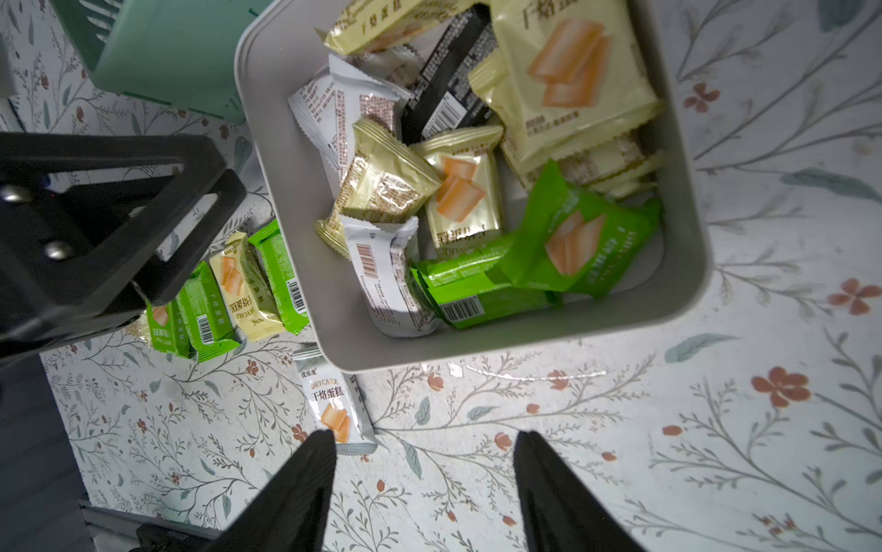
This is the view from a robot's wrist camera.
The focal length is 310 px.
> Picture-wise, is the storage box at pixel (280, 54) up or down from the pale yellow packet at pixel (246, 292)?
Up
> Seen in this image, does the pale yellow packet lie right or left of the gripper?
Left
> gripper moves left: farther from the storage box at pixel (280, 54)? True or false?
False
